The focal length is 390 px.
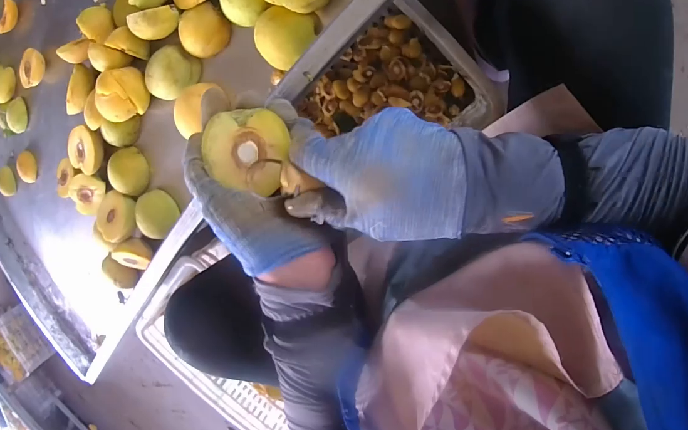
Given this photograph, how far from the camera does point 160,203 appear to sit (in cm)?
43.8

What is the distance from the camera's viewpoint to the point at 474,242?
1.131ft

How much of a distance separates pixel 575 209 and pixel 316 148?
177 mm

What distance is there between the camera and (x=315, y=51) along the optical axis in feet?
0.960

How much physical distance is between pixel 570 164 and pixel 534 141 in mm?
31

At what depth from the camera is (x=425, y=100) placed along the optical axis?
0.665m

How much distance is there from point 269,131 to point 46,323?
79.7 cm

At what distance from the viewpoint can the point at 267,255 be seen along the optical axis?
10.41 inches

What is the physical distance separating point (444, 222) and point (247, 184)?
0.143m

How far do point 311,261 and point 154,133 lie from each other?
0.302 meters

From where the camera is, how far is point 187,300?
0.448m

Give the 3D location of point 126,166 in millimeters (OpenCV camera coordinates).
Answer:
(-280, -59, 435)

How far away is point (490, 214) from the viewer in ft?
0.783

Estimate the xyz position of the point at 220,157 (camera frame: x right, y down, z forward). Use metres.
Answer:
(-0.090, -0.041, 0.267)

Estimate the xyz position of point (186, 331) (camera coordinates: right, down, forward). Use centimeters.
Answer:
(-19.1, 14.3, 42.6)

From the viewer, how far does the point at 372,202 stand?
0.235 m

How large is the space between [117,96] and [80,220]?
29.6 centimetres

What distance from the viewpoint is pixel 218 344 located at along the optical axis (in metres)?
0.423
